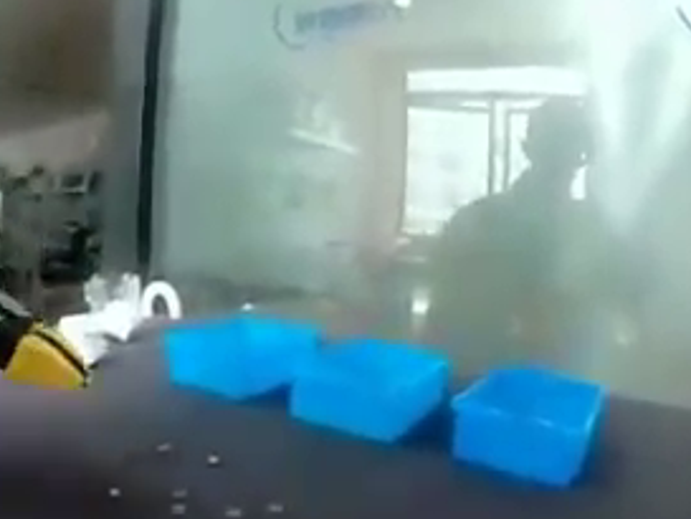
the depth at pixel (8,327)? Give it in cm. Roughly 27 cm.
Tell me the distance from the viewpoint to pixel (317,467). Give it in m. Roughly 0.38 m.
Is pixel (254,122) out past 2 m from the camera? No.
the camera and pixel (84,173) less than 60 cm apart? No.
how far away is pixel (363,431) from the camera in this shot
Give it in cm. Roughly 46 cm.
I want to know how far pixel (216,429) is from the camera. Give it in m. Roughly 0.44 m.
